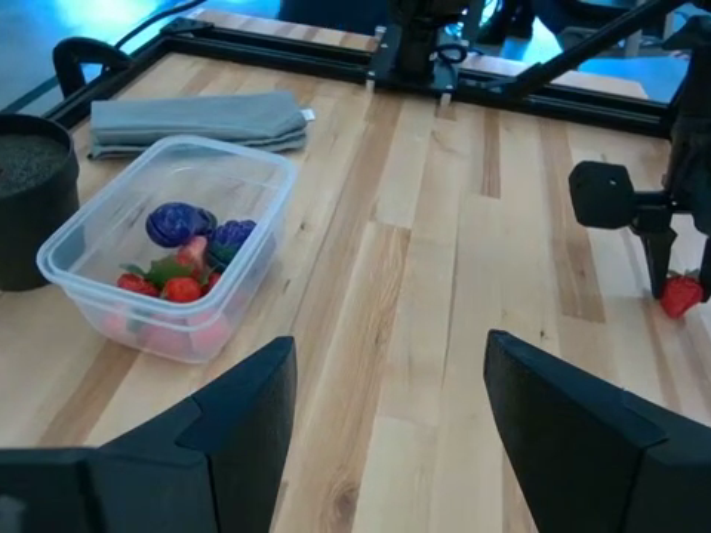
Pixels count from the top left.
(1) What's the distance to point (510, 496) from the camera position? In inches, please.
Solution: 11.8 inches
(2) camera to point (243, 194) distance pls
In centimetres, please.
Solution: 46.4 centimetres
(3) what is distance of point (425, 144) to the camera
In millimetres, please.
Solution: 592 millimetres
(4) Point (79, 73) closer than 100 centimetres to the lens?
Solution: yes
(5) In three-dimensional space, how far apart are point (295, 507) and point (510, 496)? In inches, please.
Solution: 5.3 inches
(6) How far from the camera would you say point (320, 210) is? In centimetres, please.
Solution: 48.1 centimetres
